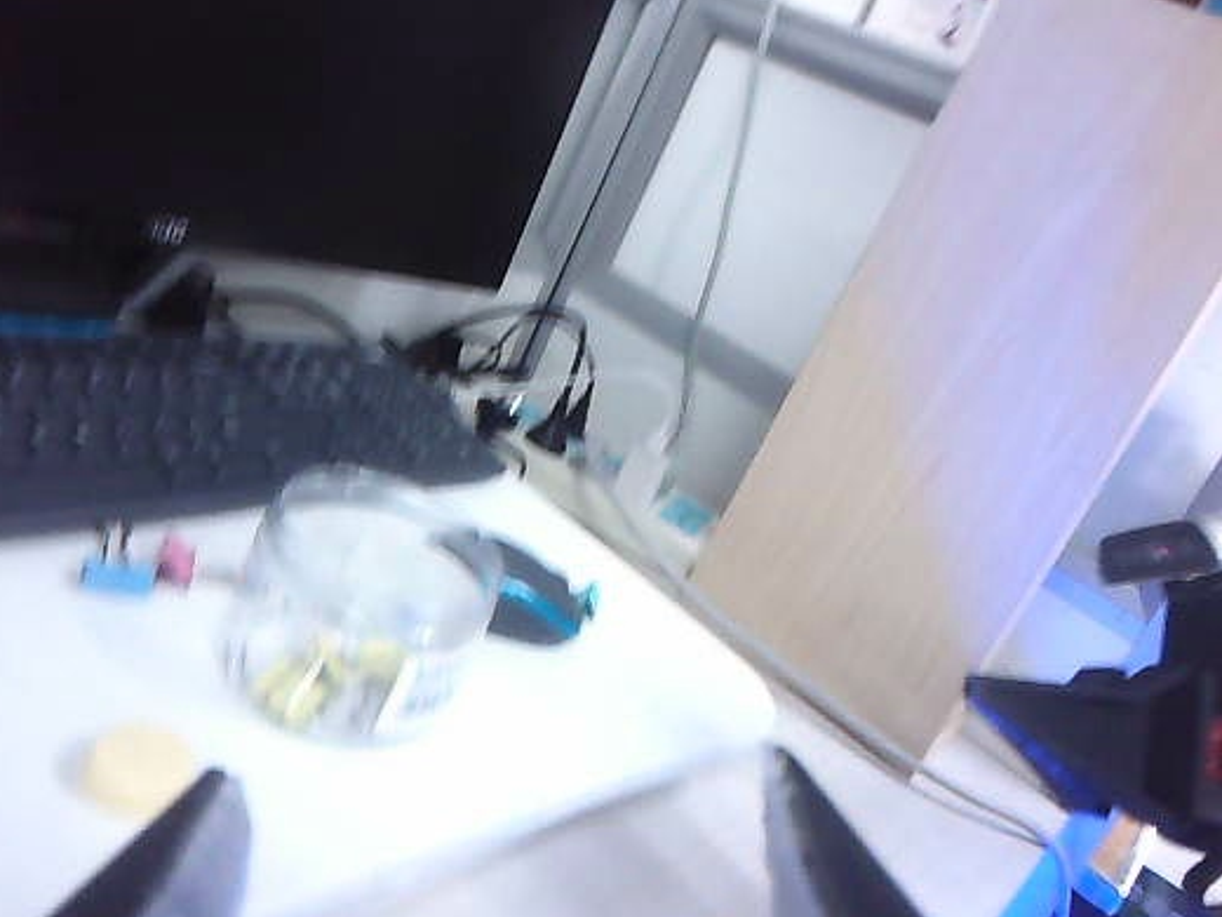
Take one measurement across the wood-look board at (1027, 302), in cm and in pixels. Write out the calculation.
Actual size ≈ 49.1 cm
Edge pixels: (820, 688), (1187, 7)
Size in pixels = √((1187 - 820)² + (688 - 7)²) = 774 px
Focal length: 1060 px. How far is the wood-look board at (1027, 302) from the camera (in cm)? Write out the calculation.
Distance = focal length · actual size / size in pixels = 1060 · 49.1 / 774 = 67.2 cm
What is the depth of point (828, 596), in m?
0.741
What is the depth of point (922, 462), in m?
0.711
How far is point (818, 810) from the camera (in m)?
0.085
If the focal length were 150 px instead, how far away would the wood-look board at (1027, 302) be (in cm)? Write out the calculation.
Distance = focal length · actual size / size in pixels = 150 · 49.1 / 774 = 9.5 cm
